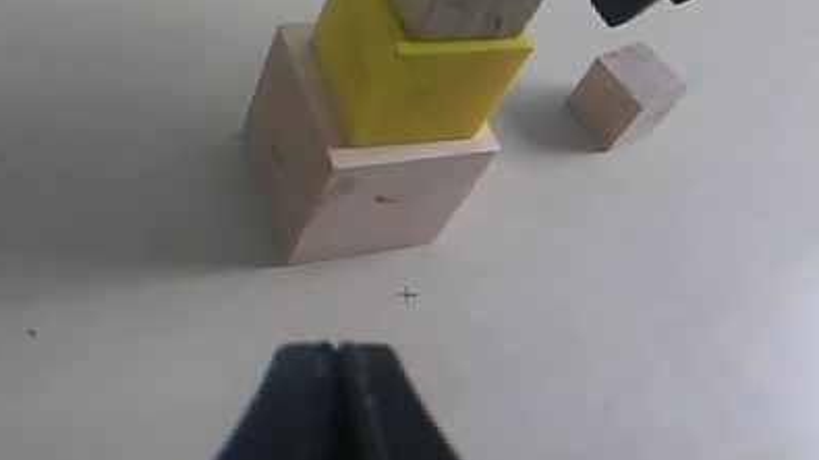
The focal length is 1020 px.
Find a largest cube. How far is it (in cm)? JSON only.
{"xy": [341, 199], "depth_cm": 42.9}
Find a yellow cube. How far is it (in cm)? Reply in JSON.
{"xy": [401, 90], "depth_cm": 39.2}
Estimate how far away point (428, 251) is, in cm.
49.4
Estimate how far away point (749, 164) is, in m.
0.596
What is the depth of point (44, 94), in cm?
48.8
